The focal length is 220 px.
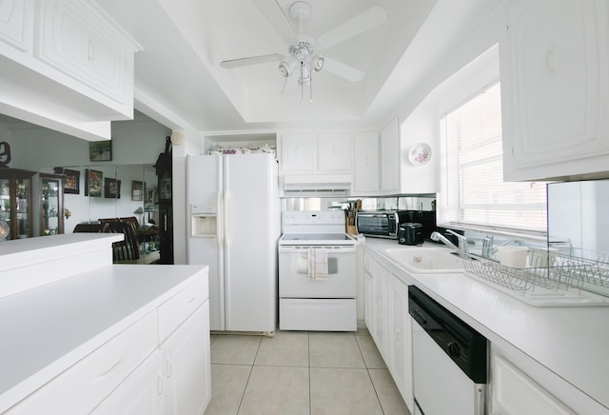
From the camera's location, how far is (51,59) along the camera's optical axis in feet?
2.85

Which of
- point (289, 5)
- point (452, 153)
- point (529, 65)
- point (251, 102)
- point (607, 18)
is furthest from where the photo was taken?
point (251, 102)

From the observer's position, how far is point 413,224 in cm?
215

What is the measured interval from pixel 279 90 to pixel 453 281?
2463mm

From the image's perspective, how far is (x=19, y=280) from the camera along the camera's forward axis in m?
0.93

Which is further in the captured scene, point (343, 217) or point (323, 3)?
point (343, 217)

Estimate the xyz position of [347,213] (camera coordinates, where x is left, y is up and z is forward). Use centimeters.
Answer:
(-56, -8, 286)

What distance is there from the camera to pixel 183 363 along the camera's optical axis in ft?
3.64

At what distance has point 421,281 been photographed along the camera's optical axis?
1165mm

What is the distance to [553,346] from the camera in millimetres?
616

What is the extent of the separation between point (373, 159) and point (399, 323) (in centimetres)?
185

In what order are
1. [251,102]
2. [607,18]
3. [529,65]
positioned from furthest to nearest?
[251,102], [529,65], [607,18]

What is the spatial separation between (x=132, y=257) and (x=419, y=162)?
11.9ft

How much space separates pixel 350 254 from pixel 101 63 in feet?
7.31

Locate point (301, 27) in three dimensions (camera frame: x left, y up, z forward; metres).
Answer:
(0.02, 1.12, 1.38)

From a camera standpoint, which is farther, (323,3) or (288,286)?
(288,286)

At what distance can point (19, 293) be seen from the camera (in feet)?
3.04

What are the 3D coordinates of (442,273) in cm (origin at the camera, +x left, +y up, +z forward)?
(-79, -38, 127)

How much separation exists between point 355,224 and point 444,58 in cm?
178

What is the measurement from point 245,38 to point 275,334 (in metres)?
2.72

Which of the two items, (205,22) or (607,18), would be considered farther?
(205,22)

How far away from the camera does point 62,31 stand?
0.92 m

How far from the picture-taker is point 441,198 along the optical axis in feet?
6.95
